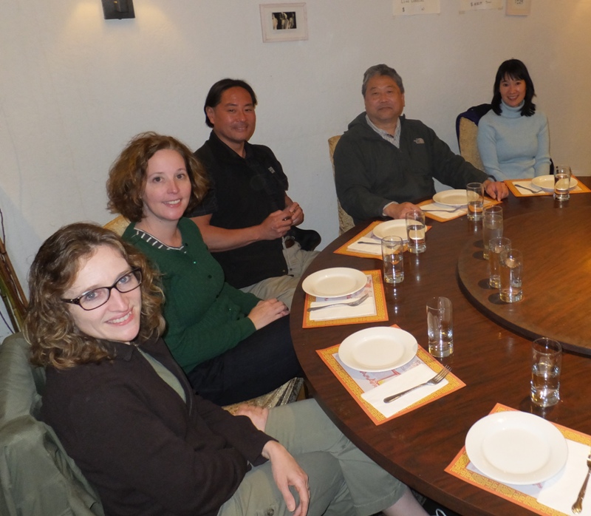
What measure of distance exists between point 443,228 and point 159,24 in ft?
6.19

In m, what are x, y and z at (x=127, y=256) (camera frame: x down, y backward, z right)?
(0.00, -1.26, -0.41)

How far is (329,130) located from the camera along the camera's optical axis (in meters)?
3.40

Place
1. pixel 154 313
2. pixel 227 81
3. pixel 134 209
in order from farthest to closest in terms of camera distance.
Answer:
pixel 227 81 > pixel 134 209 > pixel 154 313

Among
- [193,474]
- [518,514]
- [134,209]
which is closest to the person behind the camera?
[518,514]

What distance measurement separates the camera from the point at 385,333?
1.37 m

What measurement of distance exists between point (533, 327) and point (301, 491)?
71 centimetres

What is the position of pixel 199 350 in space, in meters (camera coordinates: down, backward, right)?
(0.31, -1.71, -0.32)

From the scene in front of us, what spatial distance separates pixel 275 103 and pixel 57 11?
1.27 metres

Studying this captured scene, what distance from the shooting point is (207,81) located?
2.96 metres

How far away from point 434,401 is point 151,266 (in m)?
0.89

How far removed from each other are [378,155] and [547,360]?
1.85m

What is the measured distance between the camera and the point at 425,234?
191 centimetres

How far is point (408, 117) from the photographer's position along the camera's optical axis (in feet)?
12.0

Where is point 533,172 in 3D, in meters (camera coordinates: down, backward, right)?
(-0.57, -3.41, 1.59)

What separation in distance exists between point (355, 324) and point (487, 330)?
0.35m

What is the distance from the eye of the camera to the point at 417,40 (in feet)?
11.4

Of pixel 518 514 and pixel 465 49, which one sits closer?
pixel 518 514

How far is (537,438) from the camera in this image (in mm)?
994

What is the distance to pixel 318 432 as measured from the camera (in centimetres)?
147

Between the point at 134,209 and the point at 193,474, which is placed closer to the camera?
the point at 193,474

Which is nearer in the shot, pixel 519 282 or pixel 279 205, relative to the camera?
pixel 519 282

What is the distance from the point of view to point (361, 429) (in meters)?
1.08
